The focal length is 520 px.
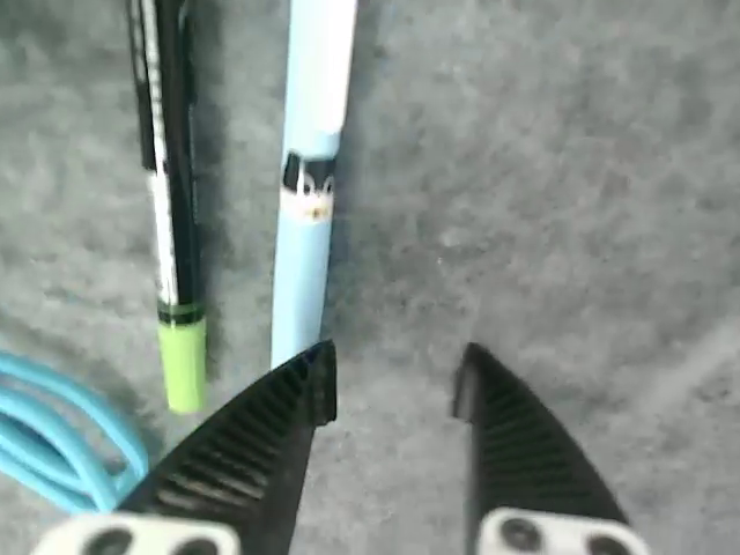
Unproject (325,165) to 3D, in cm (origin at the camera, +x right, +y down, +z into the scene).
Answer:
(-1.1, -2.2, 10.4)

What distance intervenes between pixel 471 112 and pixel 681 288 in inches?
2.47

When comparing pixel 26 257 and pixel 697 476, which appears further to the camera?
pixel 697 476

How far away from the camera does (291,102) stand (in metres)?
0.10

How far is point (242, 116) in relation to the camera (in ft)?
0.34

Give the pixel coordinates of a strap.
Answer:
[47, 428]

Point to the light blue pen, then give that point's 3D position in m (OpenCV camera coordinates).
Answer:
(311,138), at (-0.014, -0.027, 0.100)

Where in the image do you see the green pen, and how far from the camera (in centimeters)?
(168, 207), 10.4 centimeters

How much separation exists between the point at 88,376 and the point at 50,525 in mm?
62

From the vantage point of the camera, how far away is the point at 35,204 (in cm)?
11.2

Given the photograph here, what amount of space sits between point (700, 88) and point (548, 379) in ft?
0.23

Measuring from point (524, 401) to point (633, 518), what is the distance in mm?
74

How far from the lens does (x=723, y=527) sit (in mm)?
150

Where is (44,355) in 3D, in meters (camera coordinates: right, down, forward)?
(-0.083, 0.019, 0.129)

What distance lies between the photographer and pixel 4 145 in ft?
0.35

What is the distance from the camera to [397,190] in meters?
0.11

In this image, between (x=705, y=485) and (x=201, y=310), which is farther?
(x=705, y=485)

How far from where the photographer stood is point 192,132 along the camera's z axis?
0.10 m

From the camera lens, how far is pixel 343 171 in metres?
0.11
